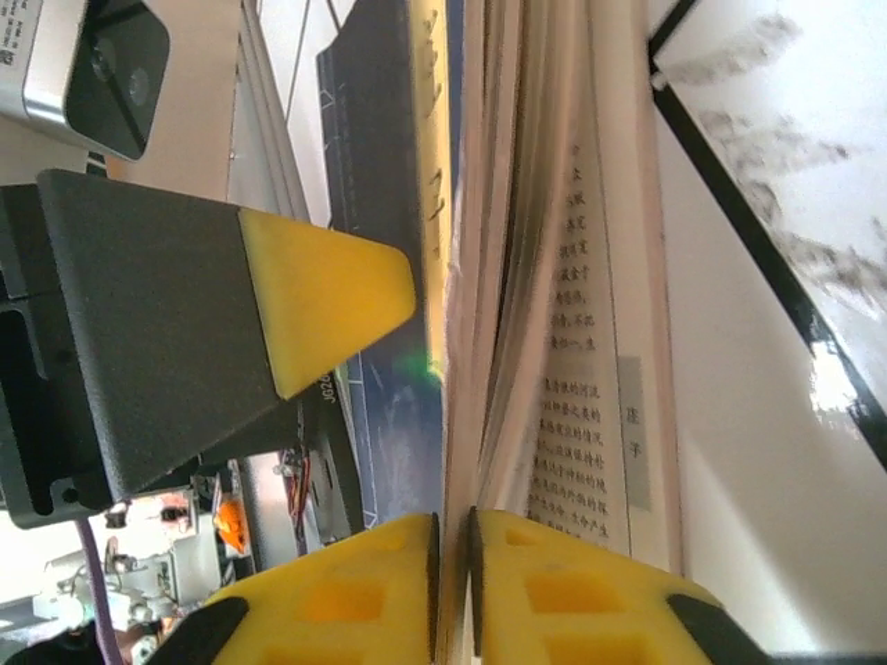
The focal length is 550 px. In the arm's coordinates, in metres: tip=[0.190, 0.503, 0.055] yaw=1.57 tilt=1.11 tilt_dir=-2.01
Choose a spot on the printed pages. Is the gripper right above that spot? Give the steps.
Printed pages: at (582, 347)
Going straight down, the gripper lands at: (624, 496)
Offset right in the image ≈ -0.010 m
Offset up in the image ≈ 0.030 m
Image right, in the arm's axes = (cos(yaw), sin(yaw)) = (cos(1.57), sin(1.57)) = (0.001, 1.000)
Image up, in the arm's axes = (-sin(yaw), cos(yaw)) = (-1.000, 0.001)
Move = offset right · image right + offset up · image up = -0.010 · (0.001, 1.000) + 0.030 · (-1.000, 0.001) = (-0.030, -0.010) m
Goal = tip + move = (0.190, 0.503) + (-0.030, -0.010) = (0.160, 0.493) m
Distance to move = √((-0.030)² + (-0.010)²) = 0.032 m
Lined up (within 0.02 m)? 0.032 ≥ 0.02, so no
